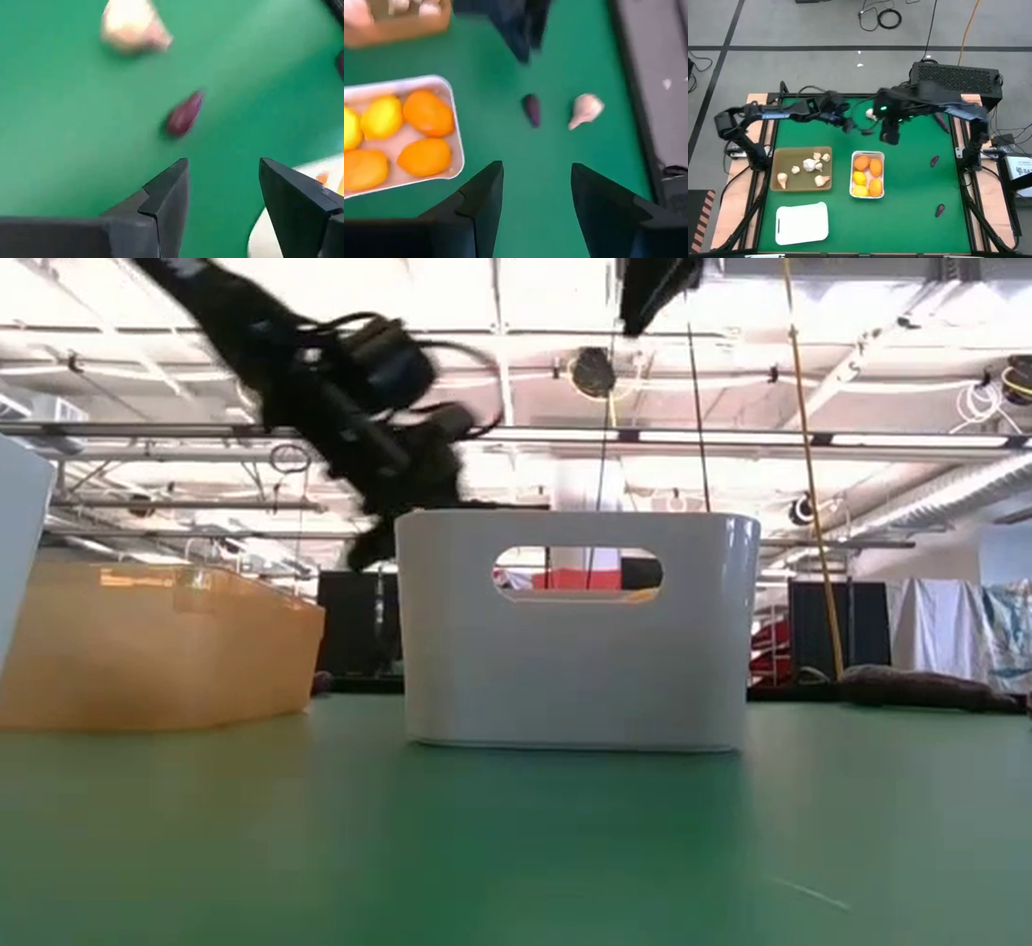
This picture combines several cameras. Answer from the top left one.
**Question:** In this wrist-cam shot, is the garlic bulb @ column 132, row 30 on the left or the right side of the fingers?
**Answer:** left

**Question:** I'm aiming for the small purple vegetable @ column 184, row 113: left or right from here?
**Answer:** left

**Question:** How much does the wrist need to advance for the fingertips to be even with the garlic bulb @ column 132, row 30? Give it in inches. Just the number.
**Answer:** 4.6

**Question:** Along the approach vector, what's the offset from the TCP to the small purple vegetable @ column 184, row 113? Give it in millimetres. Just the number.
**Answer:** 105

